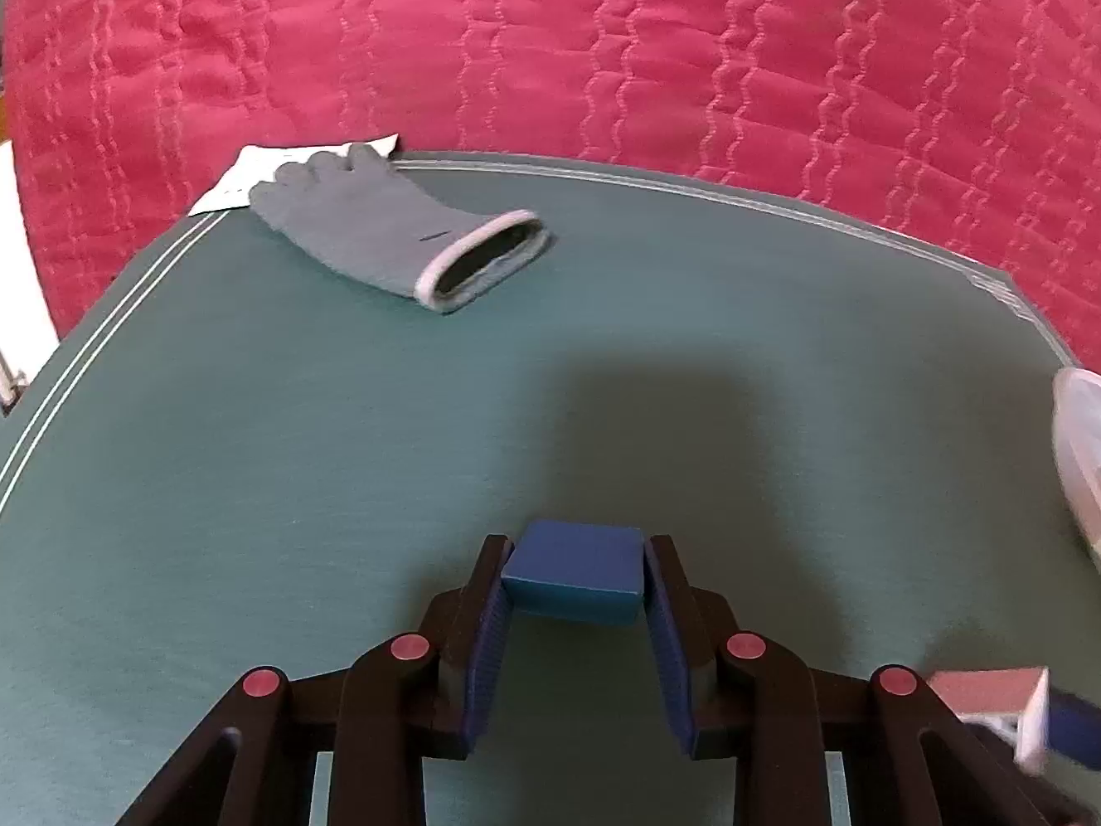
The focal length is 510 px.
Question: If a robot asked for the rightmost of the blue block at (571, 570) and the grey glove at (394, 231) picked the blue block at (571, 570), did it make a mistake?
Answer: No

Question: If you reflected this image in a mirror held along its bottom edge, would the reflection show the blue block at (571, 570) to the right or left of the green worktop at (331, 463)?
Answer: Right

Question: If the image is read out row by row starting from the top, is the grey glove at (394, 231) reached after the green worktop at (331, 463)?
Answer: No

